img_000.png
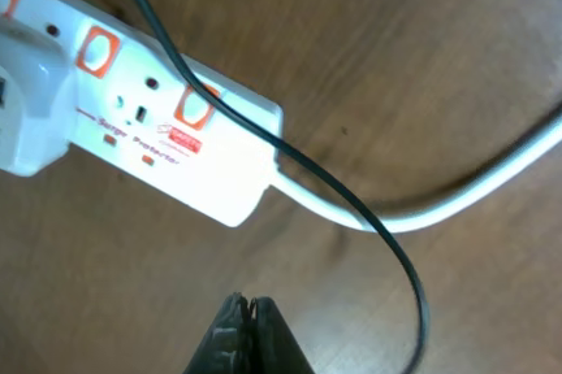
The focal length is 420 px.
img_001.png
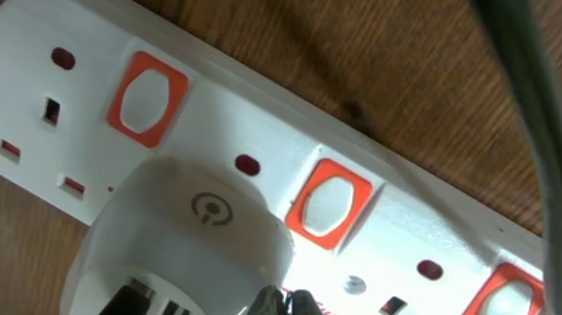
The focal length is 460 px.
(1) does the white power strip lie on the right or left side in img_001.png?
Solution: Left
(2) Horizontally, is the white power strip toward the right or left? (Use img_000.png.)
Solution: Left
